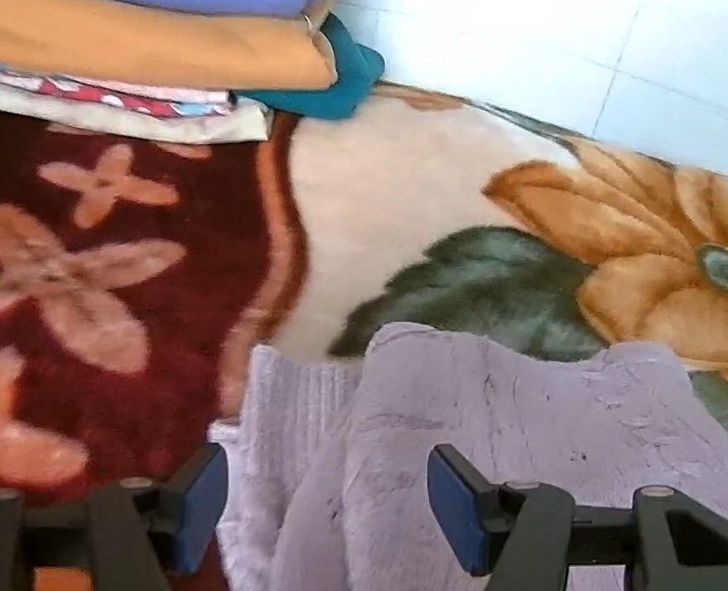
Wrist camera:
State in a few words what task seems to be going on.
Folding clothes
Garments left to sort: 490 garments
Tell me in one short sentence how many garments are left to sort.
There are 490 garments left to sort.
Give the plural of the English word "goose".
Geese
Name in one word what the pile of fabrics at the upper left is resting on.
Blanket
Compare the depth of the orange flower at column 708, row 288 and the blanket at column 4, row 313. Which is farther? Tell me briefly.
I think the orange flower.
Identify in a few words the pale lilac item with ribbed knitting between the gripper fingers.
A knitted sweater
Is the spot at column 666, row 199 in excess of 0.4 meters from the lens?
yes
